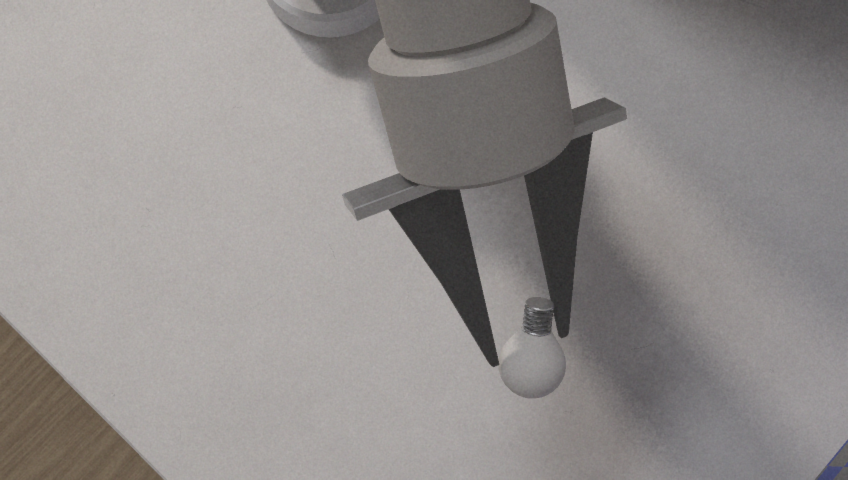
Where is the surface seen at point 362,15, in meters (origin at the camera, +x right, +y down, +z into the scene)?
(-0.044, -0.161, 0.699)

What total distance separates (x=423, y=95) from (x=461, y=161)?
29 mm

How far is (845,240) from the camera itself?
0.70 meters

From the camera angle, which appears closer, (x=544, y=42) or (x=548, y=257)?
(x=544, y=42)

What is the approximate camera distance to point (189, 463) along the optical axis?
2.164ft

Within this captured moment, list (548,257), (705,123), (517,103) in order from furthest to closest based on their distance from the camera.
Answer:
(705,123) > (548,257) > (517,103)

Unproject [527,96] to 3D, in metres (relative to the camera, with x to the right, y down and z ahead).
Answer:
(0.039, -0.054, 0.364)

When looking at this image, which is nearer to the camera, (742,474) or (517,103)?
(517,103)

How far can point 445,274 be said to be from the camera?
42.0 centimetres

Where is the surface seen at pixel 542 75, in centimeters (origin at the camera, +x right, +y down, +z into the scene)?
(4.5, -6.2, 36.6)

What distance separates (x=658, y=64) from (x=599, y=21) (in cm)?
5.5

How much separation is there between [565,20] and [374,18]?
0.14 m

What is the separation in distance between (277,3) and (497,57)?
1.249 feet

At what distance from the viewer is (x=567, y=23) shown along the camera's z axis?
2.390 ft

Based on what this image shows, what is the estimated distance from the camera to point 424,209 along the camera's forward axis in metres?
0.40

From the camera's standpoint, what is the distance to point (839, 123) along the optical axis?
714mm

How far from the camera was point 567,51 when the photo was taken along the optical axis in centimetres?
72.4

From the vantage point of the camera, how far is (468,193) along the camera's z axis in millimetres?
700

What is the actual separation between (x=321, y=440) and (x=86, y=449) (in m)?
0.87

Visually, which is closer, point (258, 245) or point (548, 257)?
point (548, 257)

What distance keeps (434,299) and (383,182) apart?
0.948 feet

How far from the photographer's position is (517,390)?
0.45 meters

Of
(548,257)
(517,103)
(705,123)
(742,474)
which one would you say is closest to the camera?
(517,103)
